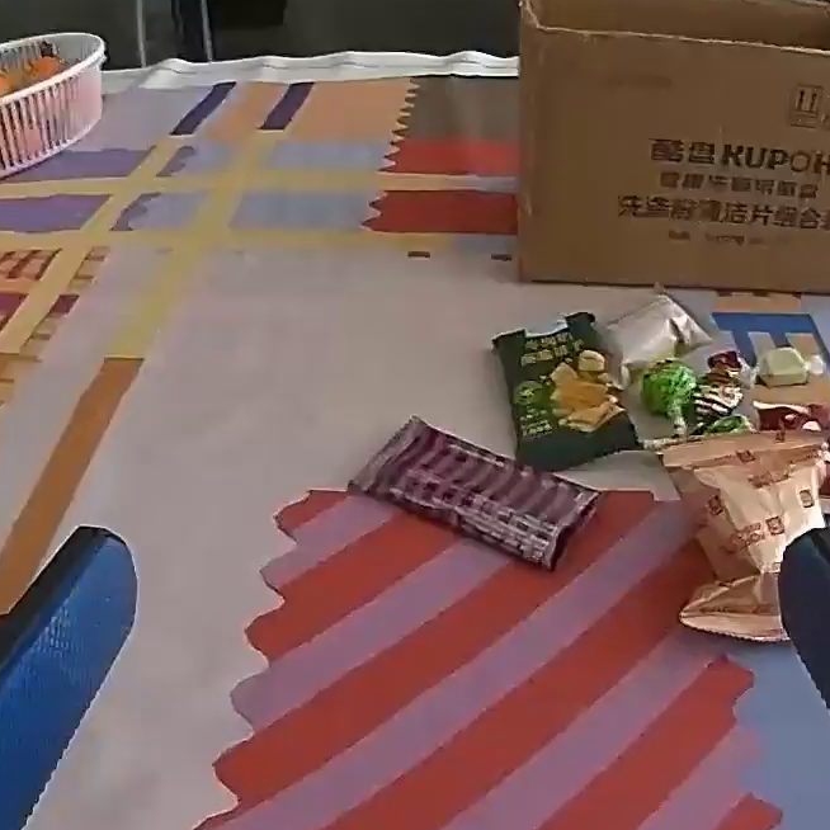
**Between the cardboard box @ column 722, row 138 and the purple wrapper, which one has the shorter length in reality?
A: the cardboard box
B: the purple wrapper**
B: the purple wrapper

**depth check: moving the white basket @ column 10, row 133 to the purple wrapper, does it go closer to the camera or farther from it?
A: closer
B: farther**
A: closer

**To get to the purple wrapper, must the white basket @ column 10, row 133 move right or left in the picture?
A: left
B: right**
B: right

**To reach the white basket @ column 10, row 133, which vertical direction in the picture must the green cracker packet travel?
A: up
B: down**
A: up

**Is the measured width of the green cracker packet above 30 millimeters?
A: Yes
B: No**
A: Yes

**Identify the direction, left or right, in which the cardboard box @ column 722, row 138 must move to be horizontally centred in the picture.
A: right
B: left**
B: left

